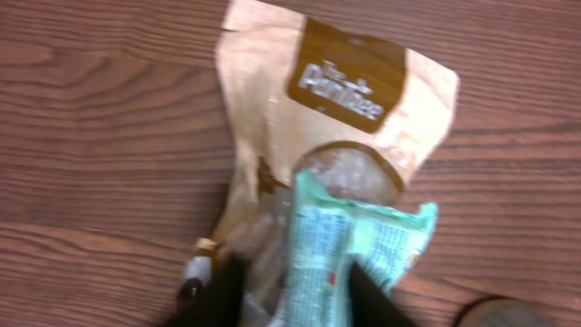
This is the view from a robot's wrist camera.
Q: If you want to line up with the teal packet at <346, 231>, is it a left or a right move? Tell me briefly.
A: Right, as far as I can tell.
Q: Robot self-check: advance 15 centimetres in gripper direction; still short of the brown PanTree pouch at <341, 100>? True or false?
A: False
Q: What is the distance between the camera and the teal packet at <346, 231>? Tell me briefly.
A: 13.7 centimetres.
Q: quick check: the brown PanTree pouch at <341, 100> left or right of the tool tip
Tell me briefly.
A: Right for the brown PanTree pouch at <341, 100>.
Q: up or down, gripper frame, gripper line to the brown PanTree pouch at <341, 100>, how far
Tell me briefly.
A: Estimate: 2.8 centimetres up.
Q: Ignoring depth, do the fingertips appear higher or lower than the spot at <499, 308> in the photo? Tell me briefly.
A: In the photo, the fingertips appear higher than the spot at <499, 308>.
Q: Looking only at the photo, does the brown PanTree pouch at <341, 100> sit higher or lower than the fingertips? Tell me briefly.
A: In the photo, the brown PanTree pouch at <341, 100> appears higher than the fingertips.
